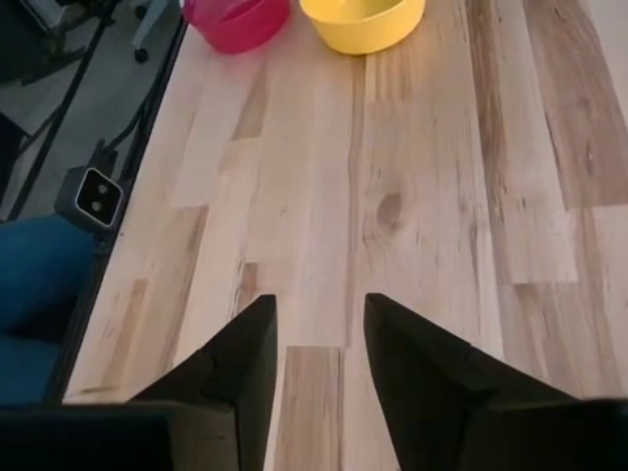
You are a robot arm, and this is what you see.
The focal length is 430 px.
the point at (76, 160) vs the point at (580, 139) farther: point at (76, 160)
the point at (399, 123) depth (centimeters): 35.4
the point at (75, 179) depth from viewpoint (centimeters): 36.0
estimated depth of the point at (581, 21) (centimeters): 35.0
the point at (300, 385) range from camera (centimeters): 27.6
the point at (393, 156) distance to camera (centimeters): 34.0
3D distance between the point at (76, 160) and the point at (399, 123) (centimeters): 206.2
